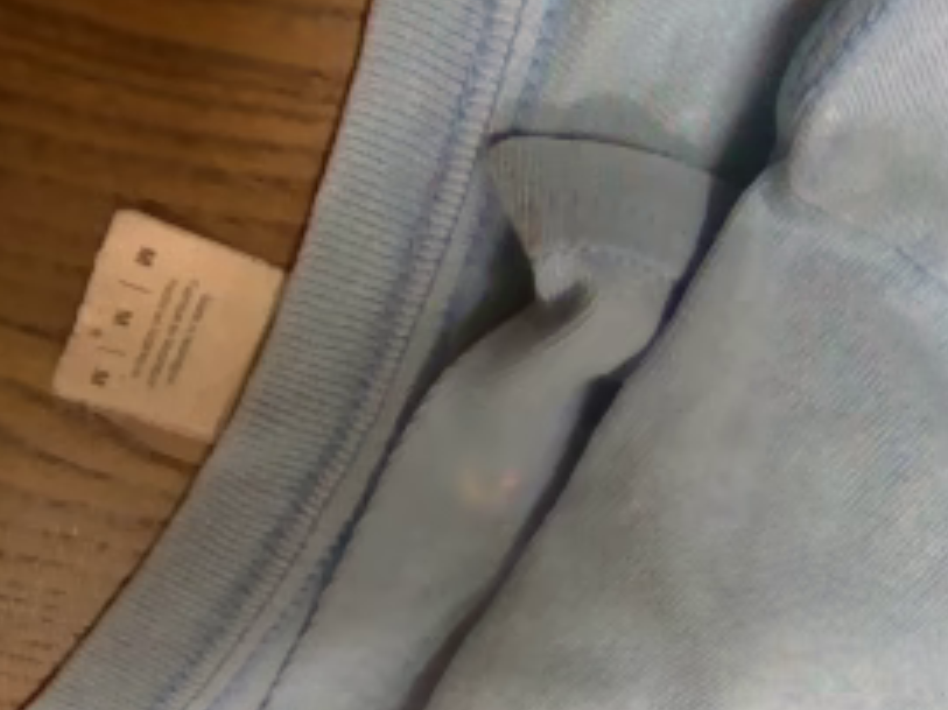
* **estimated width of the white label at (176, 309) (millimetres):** 22
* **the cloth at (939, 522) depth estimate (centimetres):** 15
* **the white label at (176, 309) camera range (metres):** 0.15
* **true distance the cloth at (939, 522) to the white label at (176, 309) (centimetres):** 10
